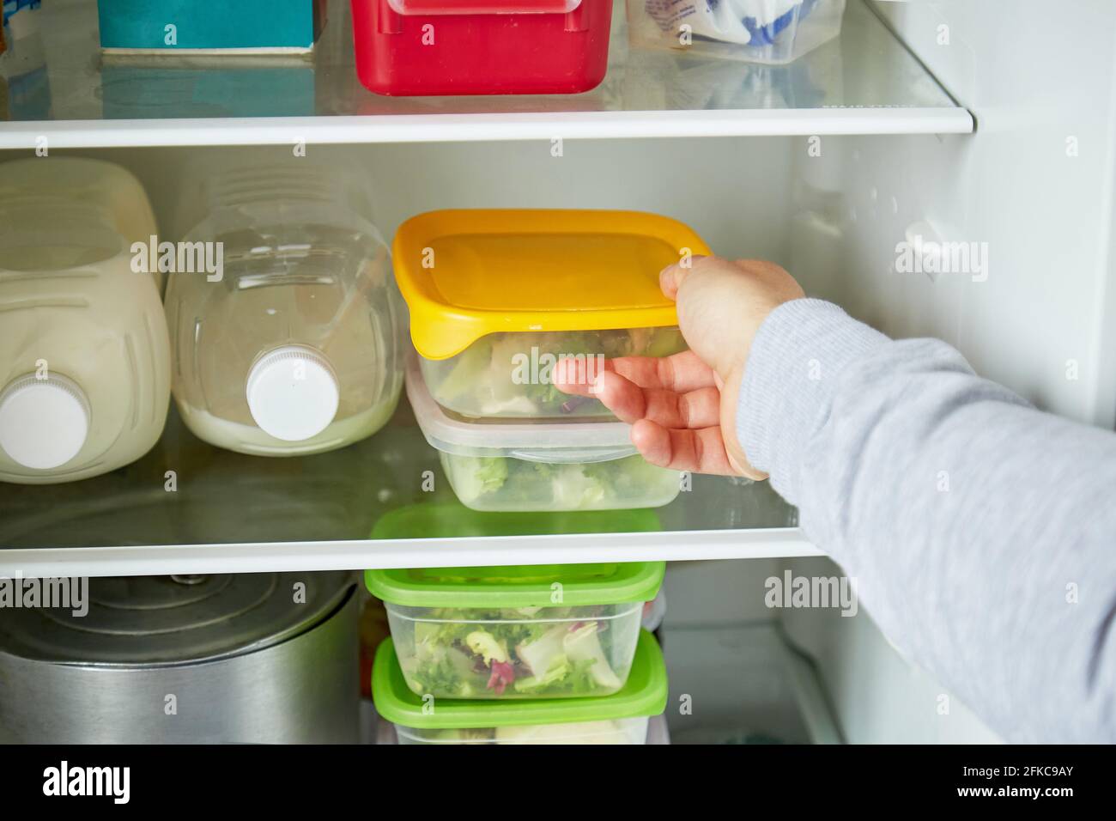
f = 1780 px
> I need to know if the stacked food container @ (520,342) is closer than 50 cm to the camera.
No
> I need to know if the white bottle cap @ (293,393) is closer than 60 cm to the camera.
No
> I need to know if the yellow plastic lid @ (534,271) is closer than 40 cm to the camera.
No
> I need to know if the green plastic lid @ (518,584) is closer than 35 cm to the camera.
No
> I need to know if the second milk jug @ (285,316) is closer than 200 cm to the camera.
Yes
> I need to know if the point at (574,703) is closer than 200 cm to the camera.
Yes
